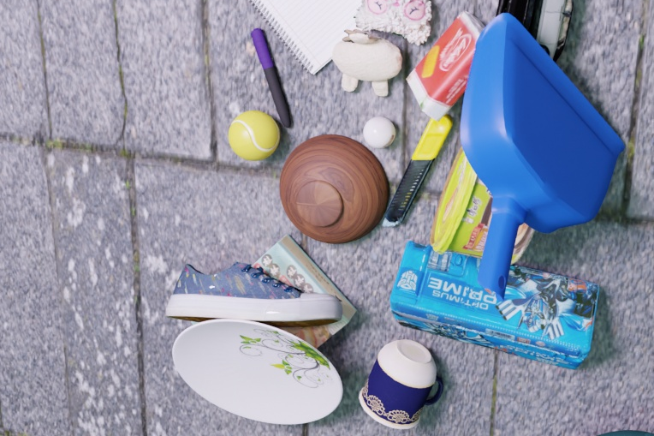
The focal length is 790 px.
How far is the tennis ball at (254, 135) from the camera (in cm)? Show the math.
Opposite edges: (227, 135), (280, 135)
Physical size ≈ 6.9 cm
Size in pixels = 280 - 227 = 53 px
Distance = focal length × physical size / size in pixels = 790 × 6.9 / 53 = 102.8 cm
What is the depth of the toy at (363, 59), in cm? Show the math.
Opposite edges: (332, 59), (403, 59)
Physical size ≈ 8.6 cm
Size in pixels = 403 - 332 = 71 px
Distance = focal length × physical size / size in pixels = 790 × 8.6 / 71 = 95.7 cm
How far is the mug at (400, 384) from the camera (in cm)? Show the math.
Opposite edges: (422, 344), (385, 425)
Physical size ≈ 11.7 cm
Size in pixels = √((422 - 385)² + (425 - 344)²) = 89 px
Distance = focal length × physical size / size in pixels = 790 × 11.7 / 89 = 103.9 cm
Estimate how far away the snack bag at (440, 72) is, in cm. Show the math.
Opposite edges: (482, 24), (417, 102)
Physical size ≈ 11.8 cm
Size in pixels = √((482 - 417)² + (102 - 24)²) = 102 px
Distance = focal length × physical size / size in pixels = 790 × 11.8 / 102 = 91.4 cm
